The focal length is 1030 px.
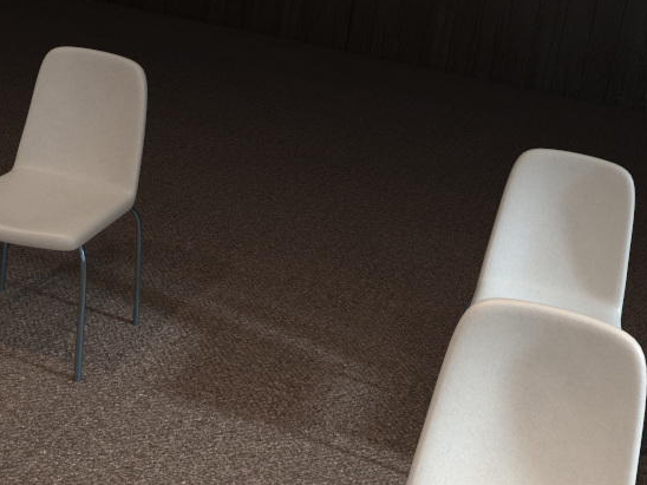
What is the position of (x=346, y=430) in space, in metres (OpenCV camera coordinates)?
(0.07, 0.56, 3.20)

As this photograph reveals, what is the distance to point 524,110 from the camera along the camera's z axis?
24.2 feet

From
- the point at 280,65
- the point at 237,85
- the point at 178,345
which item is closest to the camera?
the point at 178,345

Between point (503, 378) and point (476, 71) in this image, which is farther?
point (476, 71)

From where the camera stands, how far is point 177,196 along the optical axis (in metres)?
4.81

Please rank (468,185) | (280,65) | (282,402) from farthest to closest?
(280,65) > (468,185) > (282,402)

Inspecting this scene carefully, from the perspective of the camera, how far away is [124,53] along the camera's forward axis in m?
7.23

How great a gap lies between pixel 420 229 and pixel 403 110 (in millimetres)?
2188

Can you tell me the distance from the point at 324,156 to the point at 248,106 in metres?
0.94

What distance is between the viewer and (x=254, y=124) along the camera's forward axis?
6.06 m

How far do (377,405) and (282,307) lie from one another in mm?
692

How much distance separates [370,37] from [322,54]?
45cm

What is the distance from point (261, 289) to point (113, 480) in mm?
1295

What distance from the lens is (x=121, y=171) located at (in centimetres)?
344

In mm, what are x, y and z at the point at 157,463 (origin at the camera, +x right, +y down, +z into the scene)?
(-444, 588, 2932)

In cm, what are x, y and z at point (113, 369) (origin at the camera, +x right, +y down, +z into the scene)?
(-65, 39, 334)

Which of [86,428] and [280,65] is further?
[280,65]

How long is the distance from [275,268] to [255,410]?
1058 mm

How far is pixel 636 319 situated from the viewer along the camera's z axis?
167 inches

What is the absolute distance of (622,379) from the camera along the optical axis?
1969mm

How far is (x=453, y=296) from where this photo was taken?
165 inches

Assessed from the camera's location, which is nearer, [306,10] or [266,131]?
[266,131]

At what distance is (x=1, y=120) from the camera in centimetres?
546
